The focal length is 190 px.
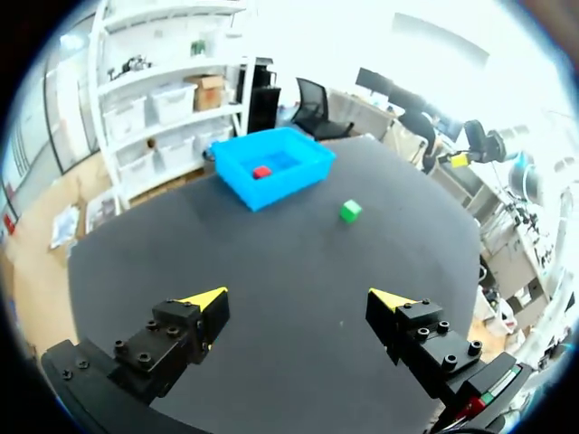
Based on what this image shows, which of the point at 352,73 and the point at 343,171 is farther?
the point at 352,73

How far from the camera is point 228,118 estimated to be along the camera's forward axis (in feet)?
5.092

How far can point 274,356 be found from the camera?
194 millimetres

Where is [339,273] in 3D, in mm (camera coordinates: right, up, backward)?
(69, -85, -299)

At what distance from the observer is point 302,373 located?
18.5 cm

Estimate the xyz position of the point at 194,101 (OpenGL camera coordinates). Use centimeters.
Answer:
(-75.1, 86.7, -103.3)

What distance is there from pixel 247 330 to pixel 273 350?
4.2 centimetres

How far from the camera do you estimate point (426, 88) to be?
1852 mm

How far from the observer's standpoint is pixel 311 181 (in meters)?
0.434

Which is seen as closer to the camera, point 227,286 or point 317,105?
point 227,286

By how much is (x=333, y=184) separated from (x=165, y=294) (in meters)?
0.424

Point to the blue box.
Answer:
(270, 165)

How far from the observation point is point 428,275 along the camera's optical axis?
1.078 ft

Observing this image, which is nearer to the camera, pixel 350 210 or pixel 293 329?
pixel 293 329

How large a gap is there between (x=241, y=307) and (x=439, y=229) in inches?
21.54

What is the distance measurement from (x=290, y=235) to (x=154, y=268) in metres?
0.240

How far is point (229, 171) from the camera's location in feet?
1.149

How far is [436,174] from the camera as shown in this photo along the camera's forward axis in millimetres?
2122
